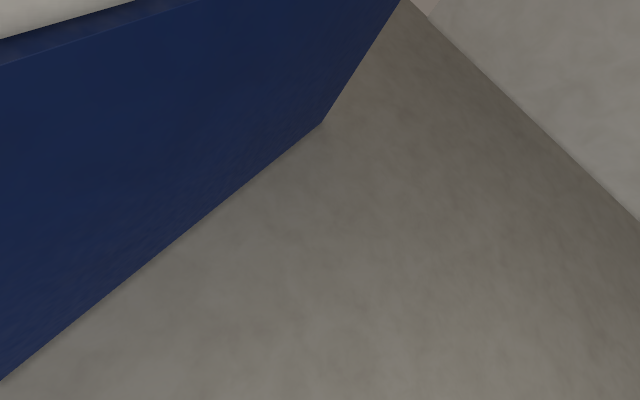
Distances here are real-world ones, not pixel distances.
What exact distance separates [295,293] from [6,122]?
1.746 metres

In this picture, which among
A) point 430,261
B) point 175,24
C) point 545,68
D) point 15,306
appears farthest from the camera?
point 545,68

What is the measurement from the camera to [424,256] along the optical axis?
2619 millimetres

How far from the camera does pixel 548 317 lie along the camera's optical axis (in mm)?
2873

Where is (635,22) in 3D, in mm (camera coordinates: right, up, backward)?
(2997, 1686, -3155)

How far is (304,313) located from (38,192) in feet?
5.269

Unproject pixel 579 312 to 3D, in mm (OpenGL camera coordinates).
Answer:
(2385, -1034, -3054)

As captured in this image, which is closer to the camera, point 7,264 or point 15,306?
point 7,264

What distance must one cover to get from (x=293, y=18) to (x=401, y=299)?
1968 millimetres

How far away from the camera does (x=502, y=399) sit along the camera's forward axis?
236.1 cm

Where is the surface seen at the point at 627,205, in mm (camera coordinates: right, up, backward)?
(3838, -69, -4146)

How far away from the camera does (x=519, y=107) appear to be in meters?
4.197

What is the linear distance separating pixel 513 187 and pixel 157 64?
3.617 metres

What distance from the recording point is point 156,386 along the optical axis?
5.357ft

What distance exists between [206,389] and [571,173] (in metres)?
4.500

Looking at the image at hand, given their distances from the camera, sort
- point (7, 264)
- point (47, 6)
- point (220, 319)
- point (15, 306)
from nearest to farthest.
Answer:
point (47, 6) → point (7, 264) → point (15, 306) → point (220, 319)

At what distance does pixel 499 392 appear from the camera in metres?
2.375

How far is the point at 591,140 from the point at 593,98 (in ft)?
1.728

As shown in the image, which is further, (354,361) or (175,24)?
(354,361)

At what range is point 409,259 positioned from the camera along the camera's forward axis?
100.39 inches

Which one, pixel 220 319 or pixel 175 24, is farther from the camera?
pixel 220 319

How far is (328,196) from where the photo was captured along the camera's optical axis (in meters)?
2.498

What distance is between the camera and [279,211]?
7.504ft
